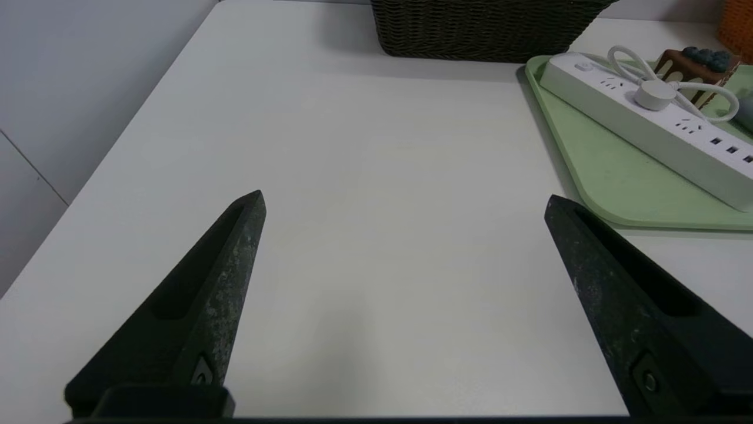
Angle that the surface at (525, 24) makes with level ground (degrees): 74
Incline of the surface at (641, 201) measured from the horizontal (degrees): 0
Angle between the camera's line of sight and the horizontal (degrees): 50
